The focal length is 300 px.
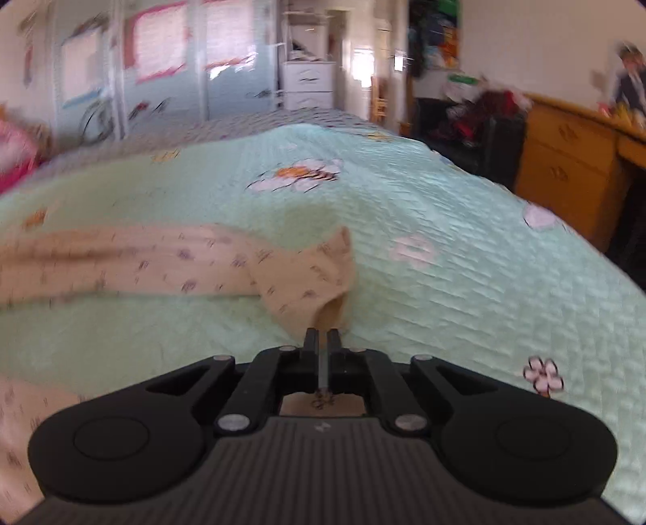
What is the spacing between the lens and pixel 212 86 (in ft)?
6.189

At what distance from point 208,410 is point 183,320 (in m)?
0.147

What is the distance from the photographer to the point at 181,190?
42.8 cm

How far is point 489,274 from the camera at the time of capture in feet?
0.793

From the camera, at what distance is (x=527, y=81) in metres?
1.227

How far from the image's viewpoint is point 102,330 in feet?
0.580

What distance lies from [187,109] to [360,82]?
6.265 feet

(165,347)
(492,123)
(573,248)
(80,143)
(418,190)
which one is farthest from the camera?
(80,143)

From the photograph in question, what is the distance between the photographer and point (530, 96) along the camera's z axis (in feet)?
2.669

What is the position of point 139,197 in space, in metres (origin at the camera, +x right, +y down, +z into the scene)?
(-0.300, -0.108, 0.413)

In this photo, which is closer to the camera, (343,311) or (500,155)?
(343,311)

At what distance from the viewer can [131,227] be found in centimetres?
31.7

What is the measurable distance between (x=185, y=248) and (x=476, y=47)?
2.357 meters

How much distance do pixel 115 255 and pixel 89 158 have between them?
3.159 feet

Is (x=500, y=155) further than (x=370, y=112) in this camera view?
No

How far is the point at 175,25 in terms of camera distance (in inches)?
59.51

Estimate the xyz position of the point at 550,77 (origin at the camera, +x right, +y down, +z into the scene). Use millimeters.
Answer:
(1236, -1028, 1055)

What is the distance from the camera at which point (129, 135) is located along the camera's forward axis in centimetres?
188.1

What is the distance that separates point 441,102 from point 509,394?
69.43 inches

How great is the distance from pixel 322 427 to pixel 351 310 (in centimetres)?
14.6

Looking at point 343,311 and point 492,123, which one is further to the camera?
point 492,123

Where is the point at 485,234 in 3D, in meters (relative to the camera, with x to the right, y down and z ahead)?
(0.175, -0.034, 0.296)

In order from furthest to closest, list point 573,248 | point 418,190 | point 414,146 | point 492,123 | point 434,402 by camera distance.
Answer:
point 492,123, point 414,146, point 418,190, point 573,248, point 434,402
